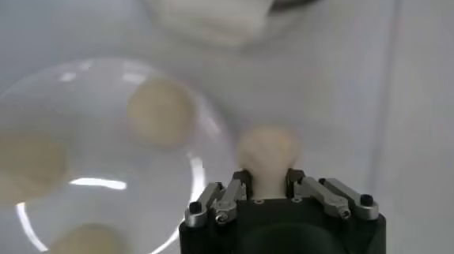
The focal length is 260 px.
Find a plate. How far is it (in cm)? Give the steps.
Pixel: (132, 184)
Edge pixels: (117, 59), (117, 229)
Size in the image = 229 - 59 = 170 px
Actual size ~ 23.0 cm
Depth = focal length * actual size / size in the image = 260 * 23.0 / 170 = 35.2 cm
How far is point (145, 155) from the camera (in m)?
0.363
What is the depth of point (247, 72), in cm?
42.0
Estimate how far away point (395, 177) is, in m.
0.472
